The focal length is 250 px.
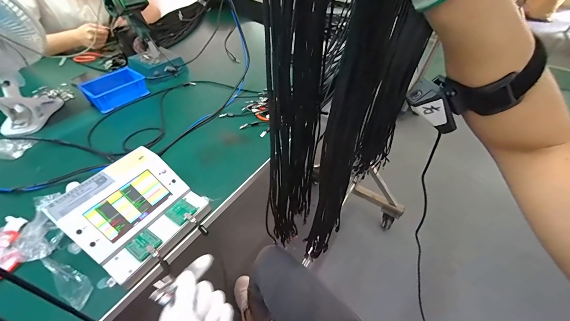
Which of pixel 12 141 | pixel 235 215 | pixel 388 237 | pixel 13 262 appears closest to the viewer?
pixel 13 262

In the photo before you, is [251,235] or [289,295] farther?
[251,235]

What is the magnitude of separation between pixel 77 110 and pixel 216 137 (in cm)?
41.6

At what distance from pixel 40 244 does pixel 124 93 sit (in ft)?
1.44

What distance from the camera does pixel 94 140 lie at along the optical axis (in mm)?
603

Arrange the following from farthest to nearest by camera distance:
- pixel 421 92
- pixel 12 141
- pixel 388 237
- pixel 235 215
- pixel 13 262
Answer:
pixel 388 237 > pixel 235 215 > pixel 12 141 > pixel 13 262 > pixel 421 92

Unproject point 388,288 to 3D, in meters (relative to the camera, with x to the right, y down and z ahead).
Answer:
(0.514, 0.636, 1.231)

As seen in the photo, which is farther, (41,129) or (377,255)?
(377,255)

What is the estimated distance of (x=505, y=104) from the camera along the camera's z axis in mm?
222

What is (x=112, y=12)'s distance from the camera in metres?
0.78

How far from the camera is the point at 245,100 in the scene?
2.320ft

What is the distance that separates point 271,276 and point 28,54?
0.79m

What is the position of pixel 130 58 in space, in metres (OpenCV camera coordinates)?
(-0.504, -0.334, 0.807)

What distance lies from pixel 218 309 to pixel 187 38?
1115 millimetres

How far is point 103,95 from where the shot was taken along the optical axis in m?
0.65

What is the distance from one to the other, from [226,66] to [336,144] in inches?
20.18

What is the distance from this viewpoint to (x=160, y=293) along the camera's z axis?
305 mm

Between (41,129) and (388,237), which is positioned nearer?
(41,129)

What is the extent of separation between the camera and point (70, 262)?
39.5cm

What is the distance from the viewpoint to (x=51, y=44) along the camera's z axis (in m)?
0.84

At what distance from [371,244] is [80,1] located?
1.67 m

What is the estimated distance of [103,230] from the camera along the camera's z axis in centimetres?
37.6

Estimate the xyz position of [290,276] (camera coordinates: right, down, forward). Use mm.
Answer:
(14, 286, 610)
